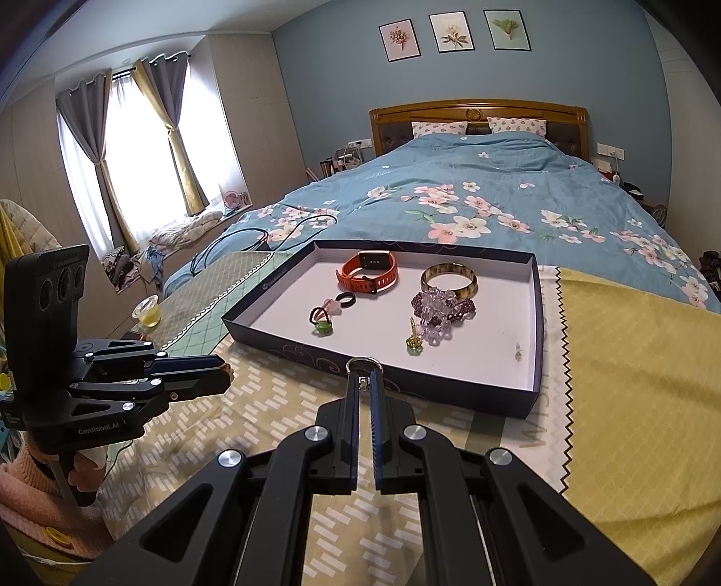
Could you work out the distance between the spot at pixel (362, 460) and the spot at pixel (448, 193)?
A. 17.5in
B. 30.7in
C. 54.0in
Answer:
B
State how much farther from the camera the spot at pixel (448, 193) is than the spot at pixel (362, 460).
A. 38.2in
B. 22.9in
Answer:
B
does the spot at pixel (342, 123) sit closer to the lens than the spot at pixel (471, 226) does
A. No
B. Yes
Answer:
A
